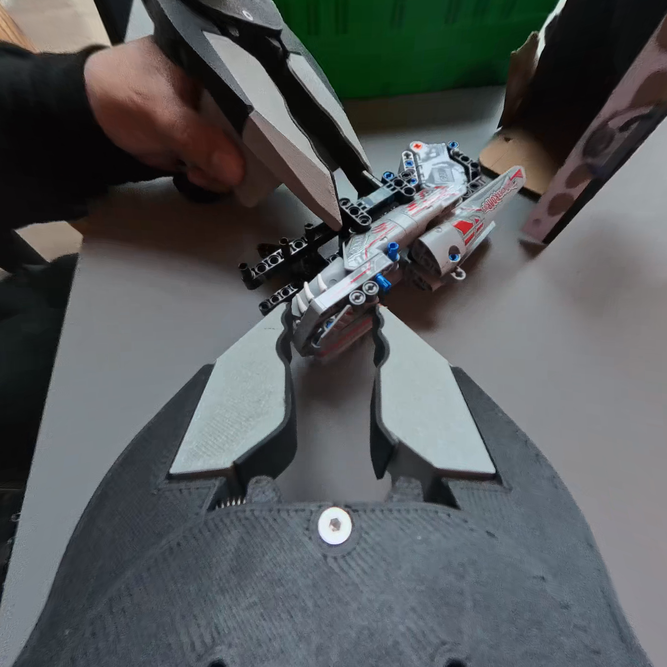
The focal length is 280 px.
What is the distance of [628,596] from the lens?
0.128 m

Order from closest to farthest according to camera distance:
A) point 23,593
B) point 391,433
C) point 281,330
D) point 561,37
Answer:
point 391,433
point 281,330
point 23,593
point 561,37

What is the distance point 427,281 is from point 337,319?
0.241 ft

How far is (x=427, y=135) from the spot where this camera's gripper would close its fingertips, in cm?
22.2

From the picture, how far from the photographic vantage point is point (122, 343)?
7.26 inches

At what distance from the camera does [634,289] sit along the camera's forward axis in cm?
19.1

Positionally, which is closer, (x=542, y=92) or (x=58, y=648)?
(x=58, y=648)

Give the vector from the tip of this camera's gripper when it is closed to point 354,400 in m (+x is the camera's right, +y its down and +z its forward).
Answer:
(0.013, 0.054, 0.013)

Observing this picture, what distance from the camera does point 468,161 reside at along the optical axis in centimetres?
18.2

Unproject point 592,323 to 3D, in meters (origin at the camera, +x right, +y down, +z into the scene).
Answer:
(0.169, -0.006, 0.182)

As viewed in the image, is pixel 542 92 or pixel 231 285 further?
pixel 542 92

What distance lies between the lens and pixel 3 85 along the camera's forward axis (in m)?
0.169

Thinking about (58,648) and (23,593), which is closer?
(58,648)

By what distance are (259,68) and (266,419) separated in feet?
0.563

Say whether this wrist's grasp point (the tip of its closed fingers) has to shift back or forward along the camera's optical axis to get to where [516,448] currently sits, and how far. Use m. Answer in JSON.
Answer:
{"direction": "back", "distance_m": 0.085}

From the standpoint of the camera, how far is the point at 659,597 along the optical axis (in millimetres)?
127

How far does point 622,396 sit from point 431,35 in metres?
0.319

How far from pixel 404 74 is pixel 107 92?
253mm

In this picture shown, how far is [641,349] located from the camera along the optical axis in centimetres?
17.4

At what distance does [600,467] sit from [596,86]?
28.6cm

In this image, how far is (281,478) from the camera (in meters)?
0.150

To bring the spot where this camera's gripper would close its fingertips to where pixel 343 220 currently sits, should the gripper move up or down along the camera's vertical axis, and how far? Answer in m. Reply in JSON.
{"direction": "up", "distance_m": 0.048}

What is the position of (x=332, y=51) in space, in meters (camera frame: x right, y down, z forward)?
(-0.001, -0.249, 0.247)

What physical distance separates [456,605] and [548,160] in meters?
0.320

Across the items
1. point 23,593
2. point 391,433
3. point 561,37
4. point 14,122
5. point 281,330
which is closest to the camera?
point 391,433

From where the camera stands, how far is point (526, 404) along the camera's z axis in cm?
16.3

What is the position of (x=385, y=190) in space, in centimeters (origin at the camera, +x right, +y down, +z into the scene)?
(3.0, -8.2, 16.1)
